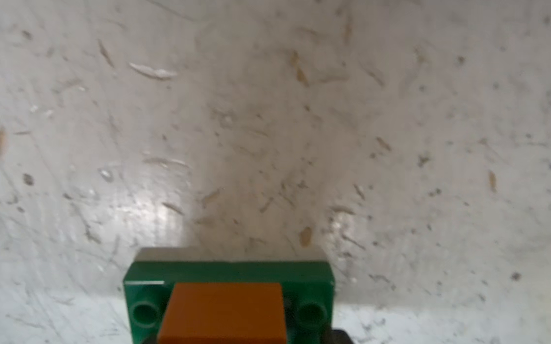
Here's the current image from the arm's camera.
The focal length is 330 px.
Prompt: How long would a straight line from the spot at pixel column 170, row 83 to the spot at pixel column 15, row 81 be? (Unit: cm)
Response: 4 cm

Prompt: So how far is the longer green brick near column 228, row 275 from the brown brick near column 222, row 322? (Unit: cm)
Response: 2 cm

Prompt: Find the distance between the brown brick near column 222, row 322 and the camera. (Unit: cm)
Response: 8 cm

